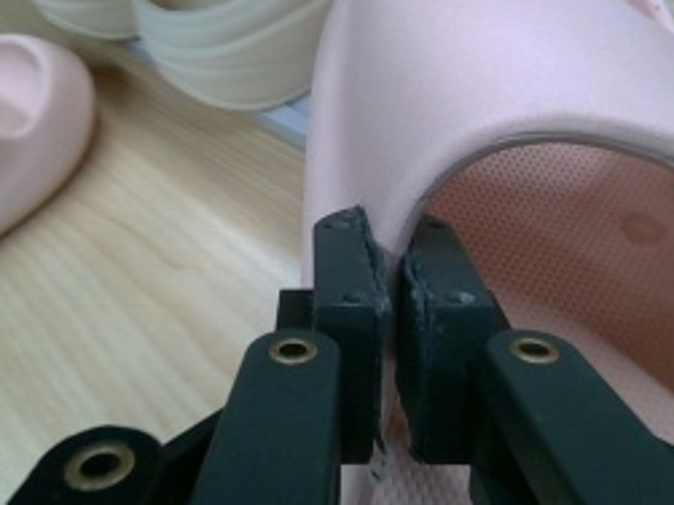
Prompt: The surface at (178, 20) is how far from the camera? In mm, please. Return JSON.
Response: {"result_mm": 223}

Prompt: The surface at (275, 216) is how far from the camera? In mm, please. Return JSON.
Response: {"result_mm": 249}

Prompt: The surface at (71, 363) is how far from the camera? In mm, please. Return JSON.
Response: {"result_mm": 235}

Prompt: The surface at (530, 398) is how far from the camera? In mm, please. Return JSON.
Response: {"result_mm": 66}

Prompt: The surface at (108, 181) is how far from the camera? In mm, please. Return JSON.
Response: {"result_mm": 276}

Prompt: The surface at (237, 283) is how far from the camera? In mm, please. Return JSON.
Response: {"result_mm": 237}

